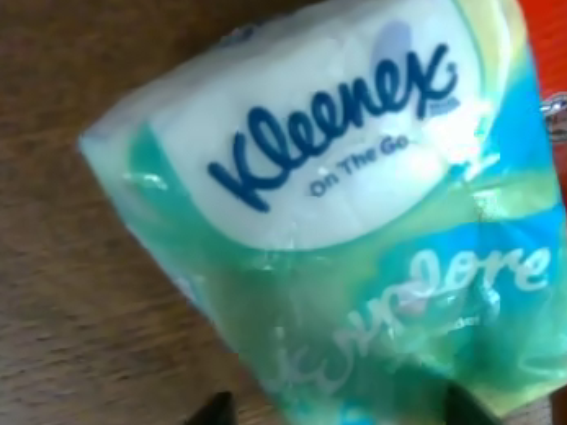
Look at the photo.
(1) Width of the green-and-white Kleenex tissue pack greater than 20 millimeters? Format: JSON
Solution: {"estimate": true}
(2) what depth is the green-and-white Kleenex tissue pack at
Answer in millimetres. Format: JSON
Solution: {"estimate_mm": 65}
